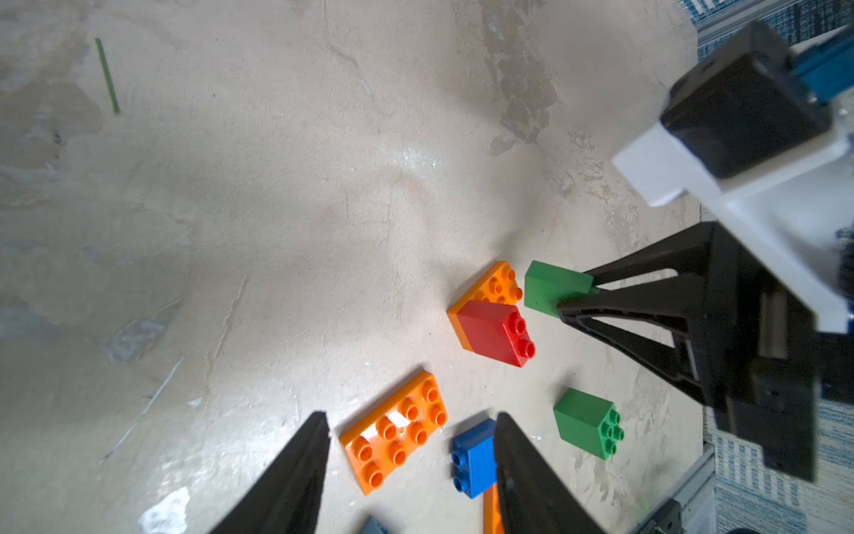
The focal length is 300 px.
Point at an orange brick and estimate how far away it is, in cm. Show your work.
Pixel: (387, 436)
Endpoints: (377, 407), (412, 452)
Size in the image = sqrt((412 - 377)^2 + (452 - 407)^2) = 57 px
Real size: about 3.3 cm
Distance from the camera = focal length * real size / size in the image = 300 * 3.3 / 57 = 17.4 cm
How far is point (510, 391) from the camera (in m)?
0.233
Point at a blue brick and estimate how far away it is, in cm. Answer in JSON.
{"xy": [473, 457], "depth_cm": 19.1}
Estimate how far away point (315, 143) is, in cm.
15.7
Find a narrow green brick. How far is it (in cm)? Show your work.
Pixel: (585, 414)
Endpoints: (577, 446), (601, 398)
Size in the image = sqrt((601 - 577)^2 + (446 - 398)^2) = 54 px
Real size: about 4.3 cm
Distance from the camera = focal length * real size / size in the image = 300 * 4.3 / 54 = 23.9 cm
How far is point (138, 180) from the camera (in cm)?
11.9
